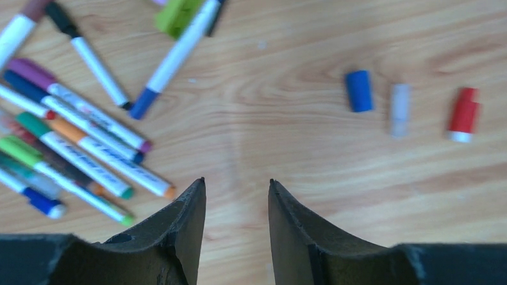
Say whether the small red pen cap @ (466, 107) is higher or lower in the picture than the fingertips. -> Higher
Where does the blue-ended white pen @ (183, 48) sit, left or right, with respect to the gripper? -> Left
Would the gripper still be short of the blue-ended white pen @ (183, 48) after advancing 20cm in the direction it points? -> Nope
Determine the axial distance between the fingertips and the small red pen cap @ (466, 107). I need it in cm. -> 7.7cm
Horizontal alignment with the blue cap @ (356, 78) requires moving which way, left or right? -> Right
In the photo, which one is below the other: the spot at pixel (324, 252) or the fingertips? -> The spot at pixel (324, 252)
